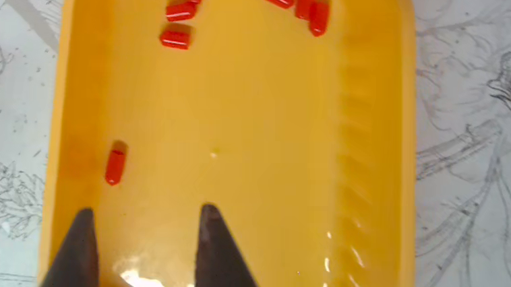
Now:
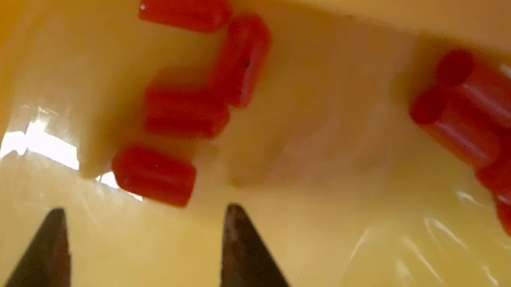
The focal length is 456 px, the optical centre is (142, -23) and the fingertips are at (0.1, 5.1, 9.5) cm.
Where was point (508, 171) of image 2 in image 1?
[302, 9]
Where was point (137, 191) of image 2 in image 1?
[170, 46]
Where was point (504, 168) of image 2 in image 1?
[300, 8]
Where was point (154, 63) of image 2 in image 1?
out of view
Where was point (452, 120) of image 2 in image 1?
out of view
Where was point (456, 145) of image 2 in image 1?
[279, 3]
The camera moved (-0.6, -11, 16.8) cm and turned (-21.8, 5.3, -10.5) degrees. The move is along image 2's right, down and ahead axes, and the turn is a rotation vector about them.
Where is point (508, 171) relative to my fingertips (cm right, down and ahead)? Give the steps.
In image 1: (302, 9)
Lens distortion: small
Without the rotation = (302, 9) rotated by (21.8, -5.3, 10.5) degrees = (268, -141)
Parallax in y = -141 − 171 = -312 px
Pixels from centre = -141 − (-23) = -118 px
Depth = (focal length × move down − pixels from centre × move ahead) ÷ parallax = (456 × (-11) − (-118) × 16.8) ÷ (-312) = (-5016 − (-1982.4)) ÷ (-312) = -3033.6 ÷ (-312) = 9.7 cm
Right of the camera ≈ 7.8 cm
Down from the camera ≈ 3.9 cm
From the fingertips = (right, down, depth) − fingertips = (7.8, 3.9, 9.7) − (0.1, 5.1, 9.5) = (7.7, -1.2, 0.2) cm
If I closed now, would that point be between the fingertips? no
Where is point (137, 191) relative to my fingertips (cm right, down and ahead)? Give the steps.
In image 1: (170, 46)
Lens distortion: small
Without the rotation = (170, 46) rotated by (21.8, -5.3, 10.5) degrees = (131, -129)
Parallax in y = -129 − 191 = -320 px
Pixels from centre = -129 − (-23) = -106 px
Depth = (focal length × move down − pixels from centre × move ahead) ÷ parallax = (456 × (-11) − (-106) × 16.8) ÷ (-320) = (-5016 − (-1780.8)) ÷ (-320) = -3235.2 ÷ (-320) = 10.1 cm
Right of the camera ≈ -0.1 cm
Down from the camera ≈ 4.4 cm
From the fingertips = (right, down, depth) − fingertips = (-0.1, 4.4, 10.1) − (0.1, 5.1, 9.5) = (-0.2, -0.7, 0.6) cm
If I closed now, would that point be between the fingertips? maybe
